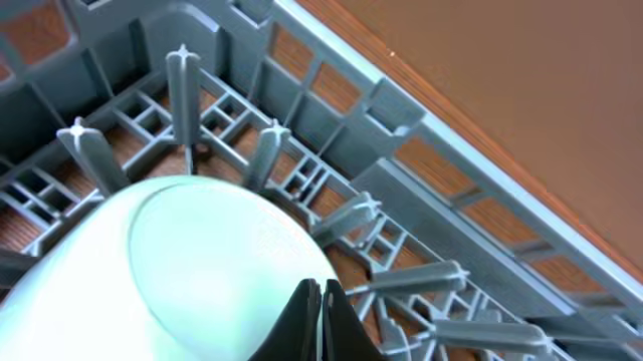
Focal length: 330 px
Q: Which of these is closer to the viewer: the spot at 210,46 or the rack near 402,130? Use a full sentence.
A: The spot at 210,46 and the rack near 402,130 differ in depth, and the closer of them is the rack near 402,130.
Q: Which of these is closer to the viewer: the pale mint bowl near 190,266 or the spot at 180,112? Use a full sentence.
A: The pale mint bowl near 190,266 and the spot at 180,112 differ in depth, and the closer of them is the pale mint bowl near 190,266.
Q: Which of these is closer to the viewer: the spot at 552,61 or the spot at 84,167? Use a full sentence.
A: The spot at 552,61 and the spot at 84,167 differ in depth, and the closer of them is the spot at 84,167.
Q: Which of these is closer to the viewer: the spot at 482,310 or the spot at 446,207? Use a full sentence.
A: The spot at 482,310 and the spot at 446,207 differ in depth, and the closer of them is the spot at 446,207.
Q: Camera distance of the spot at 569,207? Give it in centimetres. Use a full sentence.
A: The z-distance from the camera to the spot at 569,207 is 33.6 centimetres.
